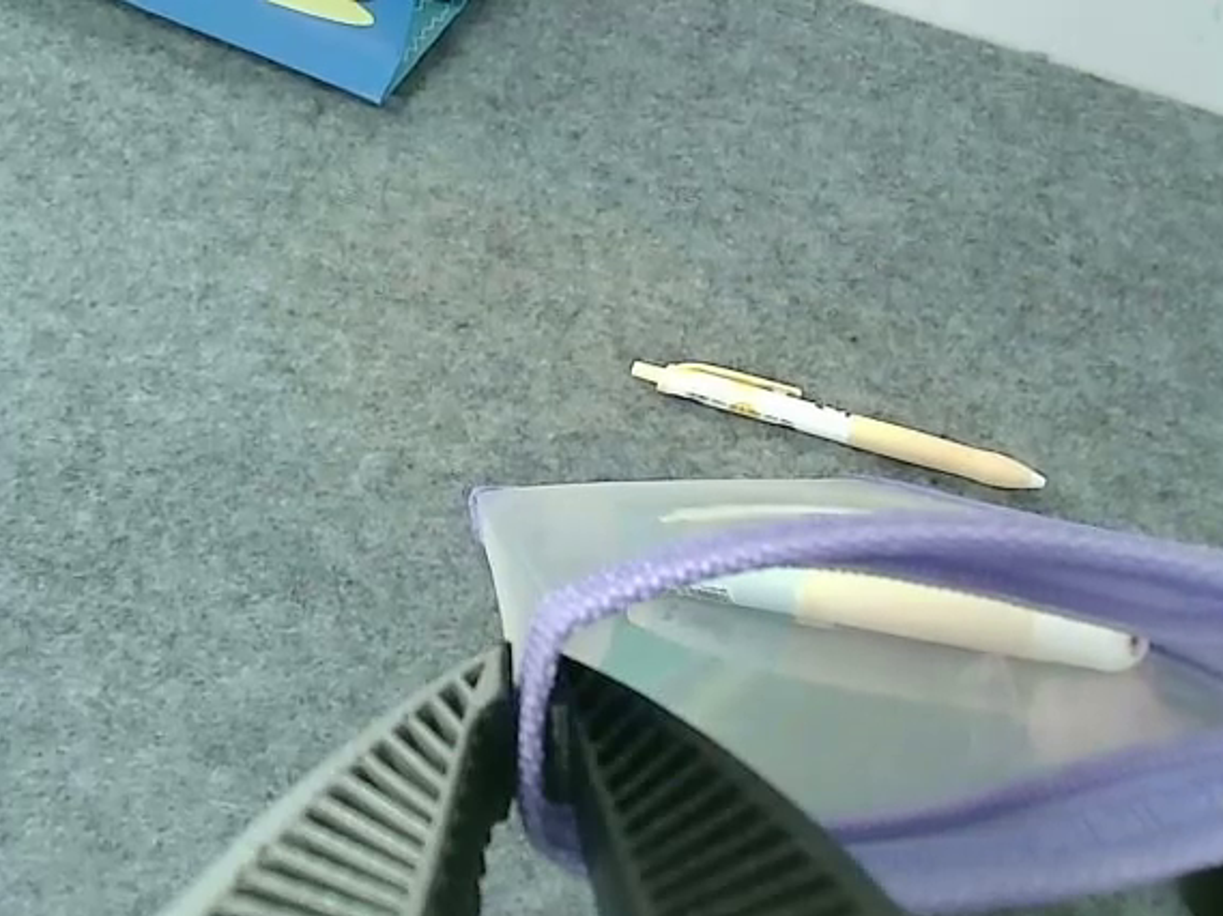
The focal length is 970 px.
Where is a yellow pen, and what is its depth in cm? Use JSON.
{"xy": [835, 420], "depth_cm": 33.0}
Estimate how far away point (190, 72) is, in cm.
38.3
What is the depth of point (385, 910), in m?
0.088
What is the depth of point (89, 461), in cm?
31.3
